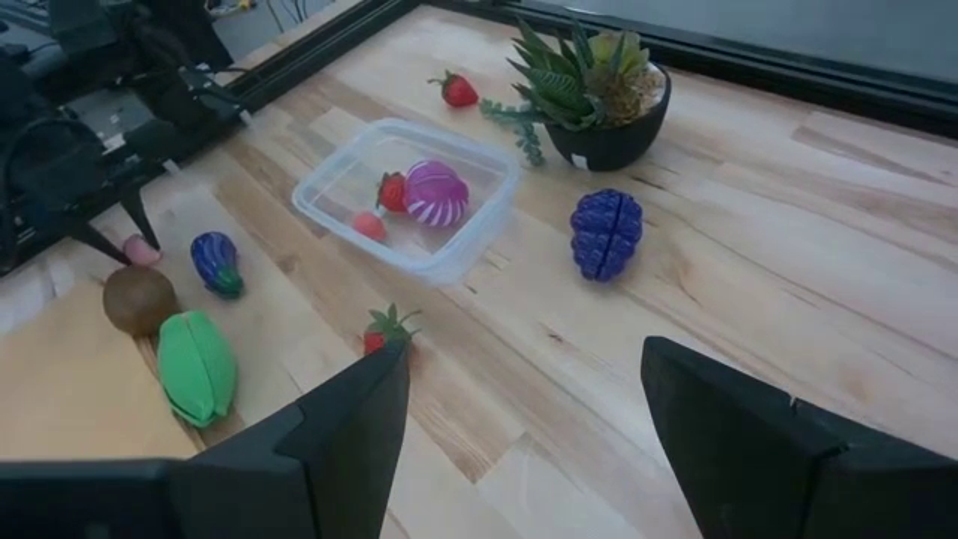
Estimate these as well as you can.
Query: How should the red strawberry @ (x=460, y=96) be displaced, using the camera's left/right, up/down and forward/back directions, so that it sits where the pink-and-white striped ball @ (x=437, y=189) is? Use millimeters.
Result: left by 12 millimetres, down by 119 millimetres, back by 128 millimetres
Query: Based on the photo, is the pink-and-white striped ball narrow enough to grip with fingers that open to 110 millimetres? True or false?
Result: true
